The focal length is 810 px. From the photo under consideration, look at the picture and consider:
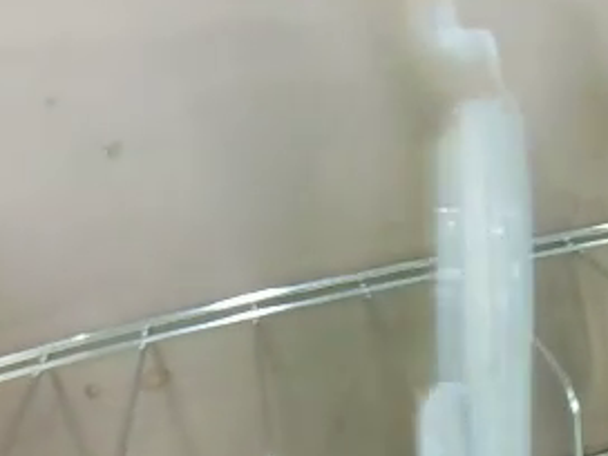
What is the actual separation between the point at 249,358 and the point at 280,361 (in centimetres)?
1.1

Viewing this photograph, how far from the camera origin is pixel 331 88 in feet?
0.860

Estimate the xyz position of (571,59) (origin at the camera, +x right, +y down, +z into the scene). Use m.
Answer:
(0.089, -0.060, 0.265)

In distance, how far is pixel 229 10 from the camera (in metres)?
0.256

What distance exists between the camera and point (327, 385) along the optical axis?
277 mm

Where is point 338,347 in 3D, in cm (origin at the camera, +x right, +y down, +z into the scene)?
(1.2, 4.1, 27.5)

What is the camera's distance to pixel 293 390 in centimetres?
27.6

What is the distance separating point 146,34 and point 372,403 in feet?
0.481

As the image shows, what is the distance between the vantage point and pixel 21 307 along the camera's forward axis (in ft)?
0.871

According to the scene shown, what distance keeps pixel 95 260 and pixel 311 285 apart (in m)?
0.073

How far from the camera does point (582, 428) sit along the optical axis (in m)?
0.286

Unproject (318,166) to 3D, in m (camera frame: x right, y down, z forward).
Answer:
(0.004, -0.020, 0.265)

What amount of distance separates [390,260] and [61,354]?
0.117 m

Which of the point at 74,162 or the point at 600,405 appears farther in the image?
the point at 600,405

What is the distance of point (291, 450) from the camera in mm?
279

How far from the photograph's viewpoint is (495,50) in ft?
0.864

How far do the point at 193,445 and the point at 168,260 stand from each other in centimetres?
6.6

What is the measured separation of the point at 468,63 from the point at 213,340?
125mm

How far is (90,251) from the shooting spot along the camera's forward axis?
26.4cm
